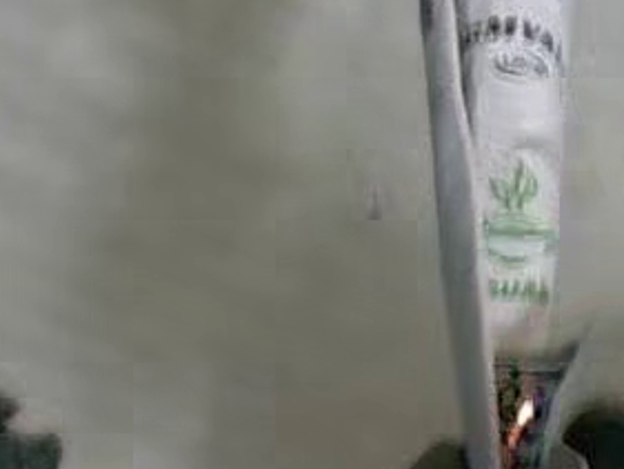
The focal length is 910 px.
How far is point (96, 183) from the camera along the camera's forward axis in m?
0.596

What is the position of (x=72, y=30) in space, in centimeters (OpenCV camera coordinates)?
(-14.9, -12.7, 60.8)

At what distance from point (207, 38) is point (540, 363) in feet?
1.731

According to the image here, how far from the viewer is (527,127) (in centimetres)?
12.2

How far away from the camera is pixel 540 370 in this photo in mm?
103

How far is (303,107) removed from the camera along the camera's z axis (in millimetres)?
598

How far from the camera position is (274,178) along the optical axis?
594 mm

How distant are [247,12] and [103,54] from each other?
0.095m

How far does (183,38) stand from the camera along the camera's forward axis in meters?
0.605

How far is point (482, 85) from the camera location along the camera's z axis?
124 millimetres

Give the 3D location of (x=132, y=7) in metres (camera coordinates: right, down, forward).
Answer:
(-0.112, -0.142, 0.609)

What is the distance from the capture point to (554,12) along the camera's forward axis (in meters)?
0.136

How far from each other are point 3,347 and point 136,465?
112 millimetres

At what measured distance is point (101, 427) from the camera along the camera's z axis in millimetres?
580

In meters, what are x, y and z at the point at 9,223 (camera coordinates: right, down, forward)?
(-0.188, -0.005, 0.596)
